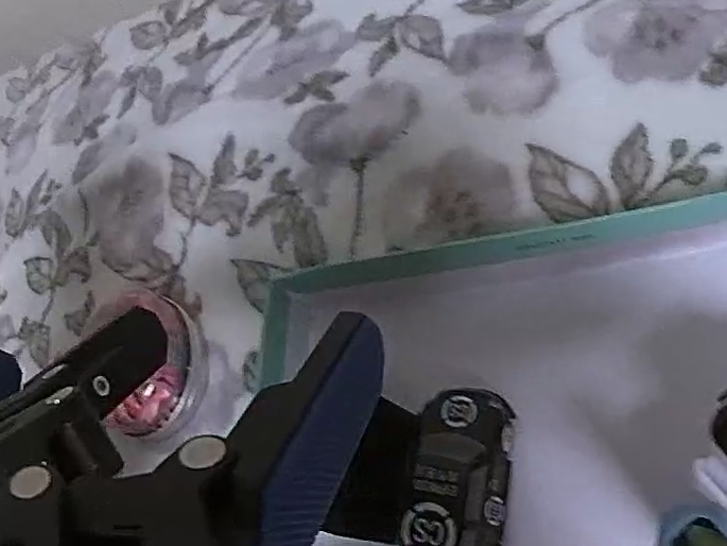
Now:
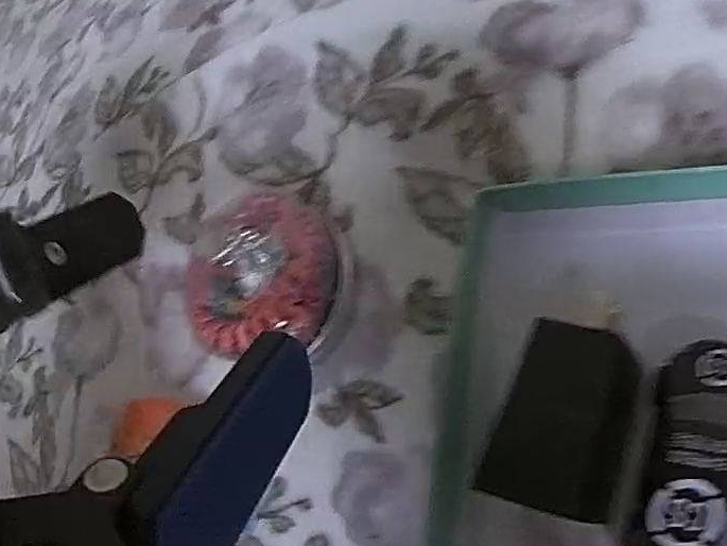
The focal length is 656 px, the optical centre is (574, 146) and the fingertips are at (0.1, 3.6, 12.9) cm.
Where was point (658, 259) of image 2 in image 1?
[419, 323]
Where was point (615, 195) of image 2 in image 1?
[379, 273]
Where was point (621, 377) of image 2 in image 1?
[387, 421]
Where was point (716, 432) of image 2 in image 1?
[447, 465]
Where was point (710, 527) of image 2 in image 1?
[446, 542]
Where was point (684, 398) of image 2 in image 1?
[430, 437]
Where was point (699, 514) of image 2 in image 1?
[439, 531]
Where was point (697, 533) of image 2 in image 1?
out of view
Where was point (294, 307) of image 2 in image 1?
[158, 384]
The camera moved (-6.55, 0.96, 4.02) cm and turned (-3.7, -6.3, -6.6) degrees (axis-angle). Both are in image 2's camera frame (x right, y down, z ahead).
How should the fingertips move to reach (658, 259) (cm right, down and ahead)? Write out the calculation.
Match in image 1: (419, 323)
Lens distortion: small
With the camera's turn undone = (419, 323) rotated by (3.7, 6.3, 6.6) degrees = (479, 261)
Disparity in x = 479 - 658 = -179 px
Pixels from centre = 479 - 574 = -95 px
Depth = (focal length * move right - pixels from centre * move ahead) / disparity = (656 * (-6.55) - (-95) * 4.02) / (-179) = (-4296.8 - (-381.9)) / (-179) = -3914.9 / (-179) = 21.9 cm
Right of the camera = (x - centre x) * depth / focal length = (658 - 574) * 21.9 / 656 = 2.8 cm
Down from the camera = (y - centre y) * depth / focal length = (259 - 146) * 21.9 / 656 = 3.8 cm
From the fingertips = (right, down, depth) - fingertips = (2.8, 3.8, 21.9) - (0.1, 3.6, 12.9) = (2.7, 0.2, 9.0) cm
Between the fingers? no
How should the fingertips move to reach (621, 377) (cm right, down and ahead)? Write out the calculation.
Match in image 1: (387, 421)
Lens distortion: too large to triangulate
Depth ≈ 16.3 cm
Right of the camera ≈ 1.2 cm
Down from the camera ≈ 6.0 cm
From the fingertips = (right, down, depth) - fingertips = (1.2, 6.0, 16.3) - (0.1, 3.6, 12.9) = (1.1, 2.4, 3.4) cm
Between the fingers? no
